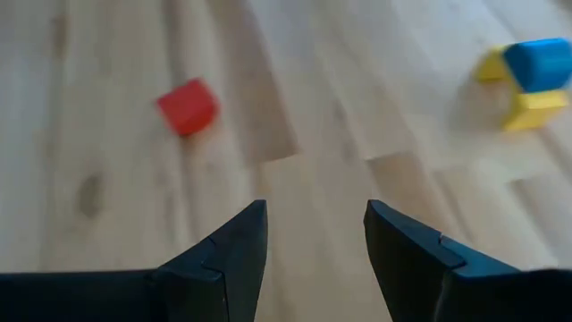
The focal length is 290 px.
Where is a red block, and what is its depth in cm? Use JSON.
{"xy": [189, 107], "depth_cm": 20.9}
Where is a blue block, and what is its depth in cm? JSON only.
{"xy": [539, 58], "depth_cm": 19.1}
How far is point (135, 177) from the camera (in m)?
0.208
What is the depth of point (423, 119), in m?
0.228
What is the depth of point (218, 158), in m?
0.214
